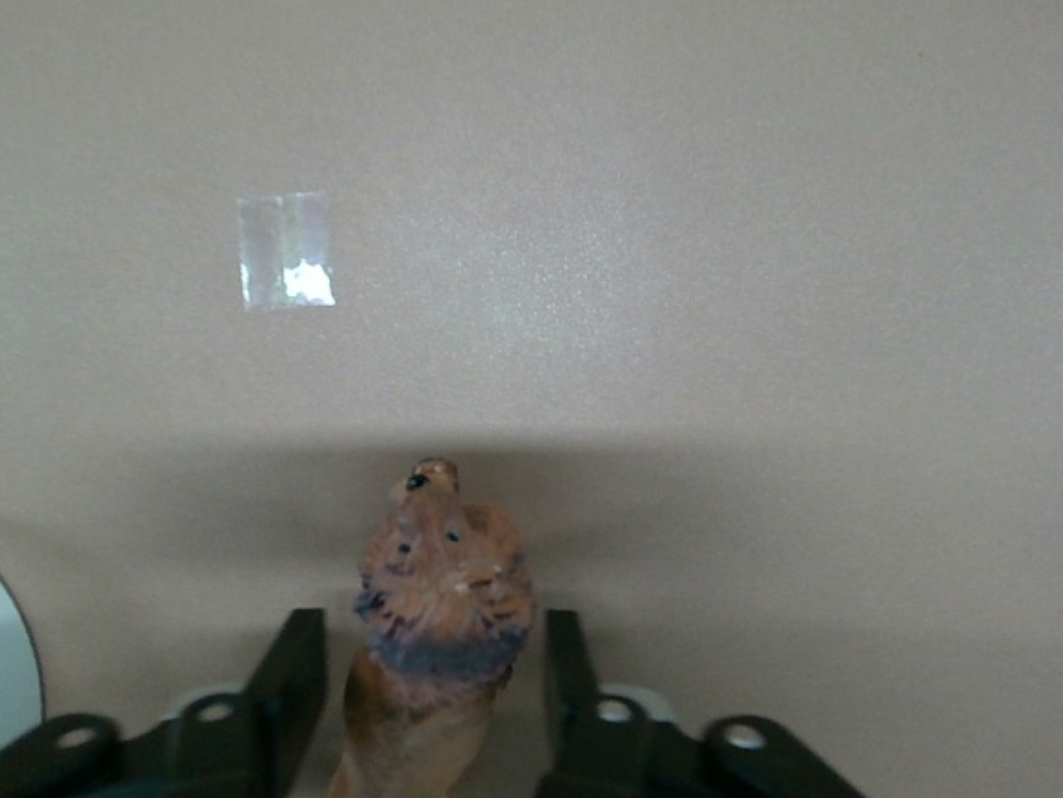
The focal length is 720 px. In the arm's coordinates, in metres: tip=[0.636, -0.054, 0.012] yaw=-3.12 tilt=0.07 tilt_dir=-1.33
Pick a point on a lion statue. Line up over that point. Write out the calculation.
Lion statue: at (434, 591)
Spot straight below the gripper: (433, 649)
Gap right in the image: about 0.005 m
Gap up in the image: about 0.029 m
Image right, in the arm's axes = (cos(yaw), sin(yaw)) = (cos(-3.12), sin(-3.12)) = (-1.000, -0.022)
Image up, in the arm's axes = (-sin(yaw), cos(yaw)) = (0.022, -1.000)
Move = gap right * image right + gap up * image up = 0.005 * (-1.000, -0.022) + 0.029 * (0.022, -1.000) = (-0.004, -0.029) m
Target = tip + move = (0.636, -0.054) + (-0.004, -0.029) = (0.632, -0.083) m
Distance to move = sqrt((-0.004)^2 + (-0.029)^2) = 0.029 m
Lined up already (within 0.02 m)? 0.029 >= 0.02, so no
